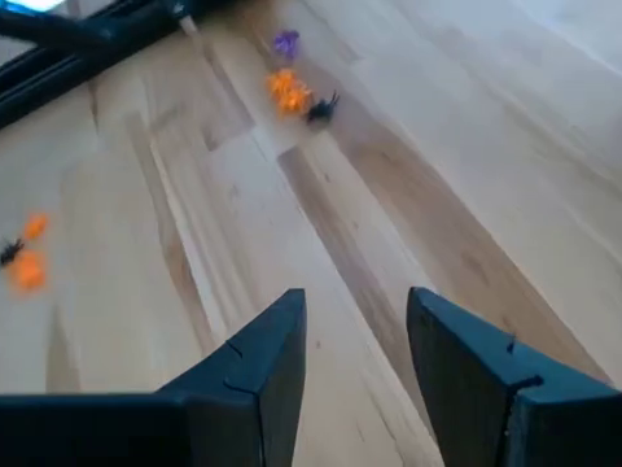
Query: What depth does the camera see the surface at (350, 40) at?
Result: 13.9 inches
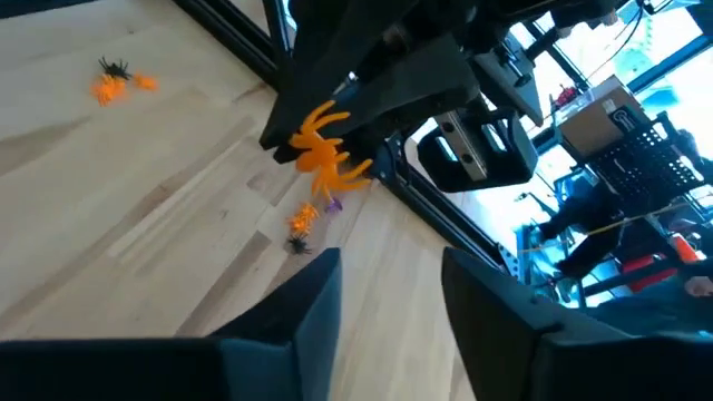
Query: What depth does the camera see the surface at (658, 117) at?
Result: 71.7 inches
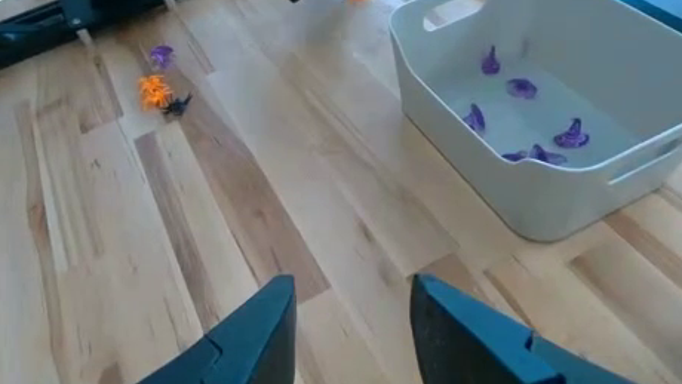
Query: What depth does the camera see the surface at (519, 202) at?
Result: 11.9 inches
